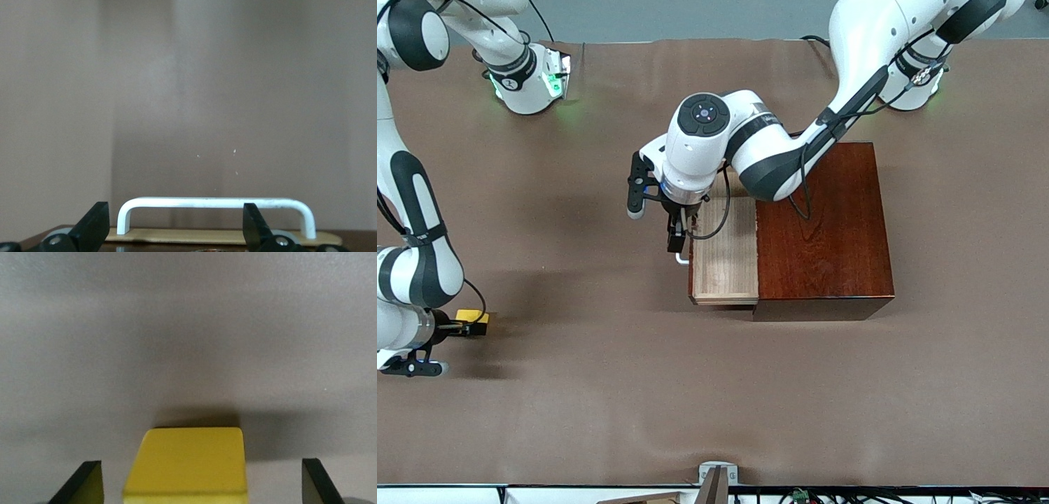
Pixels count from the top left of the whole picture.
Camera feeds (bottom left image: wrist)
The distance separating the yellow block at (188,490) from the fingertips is 3.3 cm.
